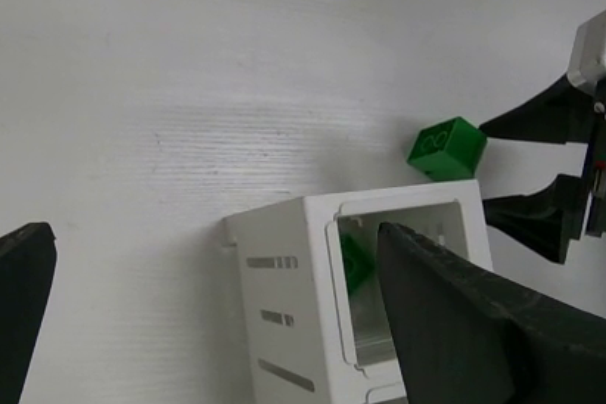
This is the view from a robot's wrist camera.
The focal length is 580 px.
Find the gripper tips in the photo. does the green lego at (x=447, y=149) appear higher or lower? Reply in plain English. The green lego at (x=447, y=149) is higher in the photo.
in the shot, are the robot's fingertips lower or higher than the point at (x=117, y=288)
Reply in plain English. In the shot, the robot's fingertips appear higher than the point at (x=117, y=288).
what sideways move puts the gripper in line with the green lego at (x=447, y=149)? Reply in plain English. It's 159mm to the right.
